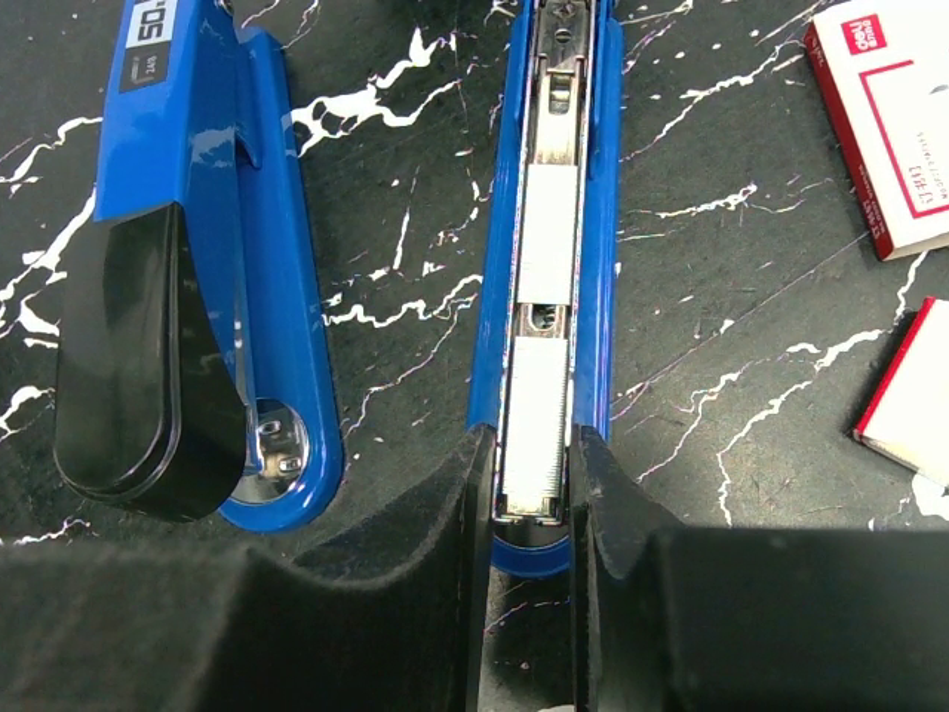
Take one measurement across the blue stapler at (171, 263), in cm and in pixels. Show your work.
Actual span ≈ 5.8 cm
Edge pixels: (65, 260), (313, 268)
Apparent span = √((313 - 65)² + (268 - 260)²) = 248 px
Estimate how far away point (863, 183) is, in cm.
16.5
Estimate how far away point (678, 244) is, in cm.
17.5
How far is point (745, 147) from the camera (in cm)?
17.7
